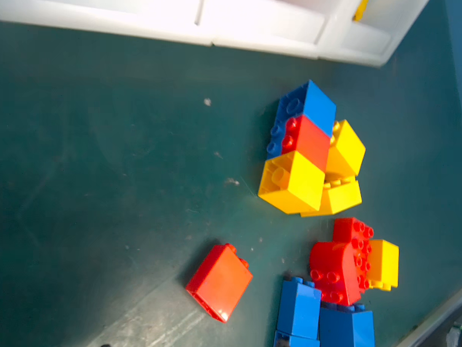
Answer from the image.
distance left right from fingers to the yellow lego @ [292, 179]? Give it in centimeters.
For the yellow lego @ [292, 179]: 7.7 cm to the right.
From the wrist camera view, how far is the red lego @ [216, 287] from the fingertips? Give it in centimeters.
Something like 7.8 cm.
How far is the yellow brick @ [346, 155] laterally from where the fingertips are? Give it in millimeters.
Close to 140 mm to the right.
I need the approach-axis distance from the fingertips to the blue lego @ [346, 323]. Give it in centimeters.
The blue lego @ [346, 323]: 8.9 cm.
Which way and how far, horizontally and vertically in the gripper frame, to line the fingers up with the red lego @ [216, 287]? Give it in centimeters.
To line the gripper up with the red lego @ [216, 287] in its own frame, it should move 1.7 cm to the right and 3.9 cm down.
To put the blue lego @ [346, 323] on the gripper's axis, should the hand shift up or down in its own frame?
In the tool frame, the vertical direction toward the blue lego @ [346, 323] is down.
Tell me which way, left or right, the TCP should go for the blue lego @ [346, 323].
Right, I think.
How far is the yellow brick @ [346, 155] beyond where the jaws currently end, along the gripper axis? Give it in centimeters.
That'd be 15.8 cm.
